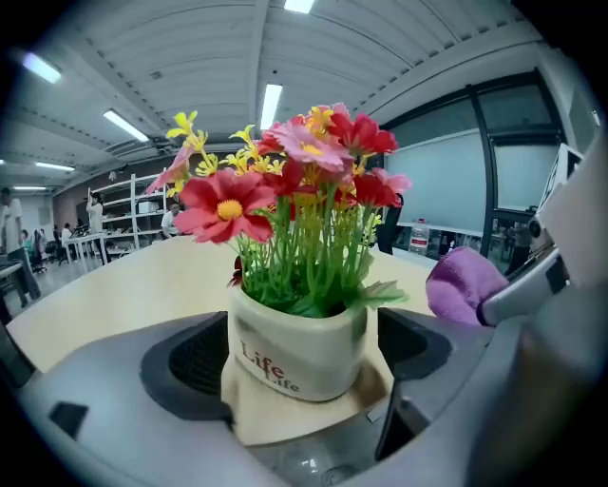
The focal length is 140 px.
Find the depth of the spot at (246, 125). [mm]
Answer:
2547 mm
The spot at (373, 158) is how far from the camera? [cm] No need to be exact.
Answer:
245 cm
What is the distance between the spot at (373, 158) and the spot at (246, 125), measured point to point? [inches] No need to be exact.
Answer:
112 in
